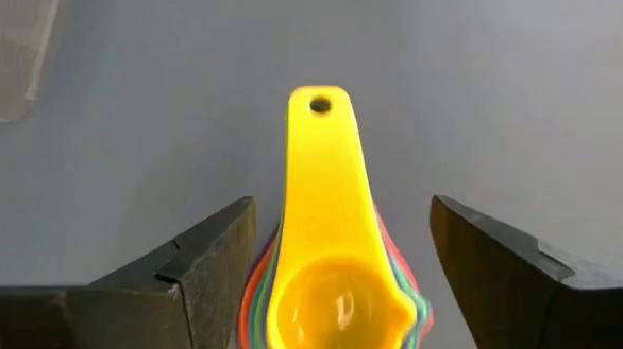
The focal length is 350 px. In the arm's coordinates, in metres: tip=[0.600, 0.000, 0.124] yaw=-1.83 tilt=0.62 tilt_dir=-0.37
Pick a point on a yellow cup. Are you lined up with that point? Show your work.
Yellow cup: at (326, 231)
Where the gripper would land if lowered straight down: (352, 217)
Error right in the picture ≈ -0.010 m
Error up in the picture ≈ -0.006 m
Picture right, in the arm's axes = (cos(yaw), sin(yaw)) = (cos(-1.83), sin(-1.83)) = (-0.256, -0.967)
Picture up, in the arm's axes = (-sin(yaw), cos(yaw)) = (0.967, -0.256)
Move = error right · picture right + error up · picture up = -0.010 · (-0.256, -0.967) + (-0.006) · (0.967, -0.256) = (-0.003, 0.011) m
Target = tip + move = (0.600, 0.000) + (-0.003, 0.011) = (0.597, 0.011) m
Length of the move = √((-0.003)² + 0.011²) = 0.011 m
Lined up (within 0.02 m)? 0.011 < 0.02, so yes
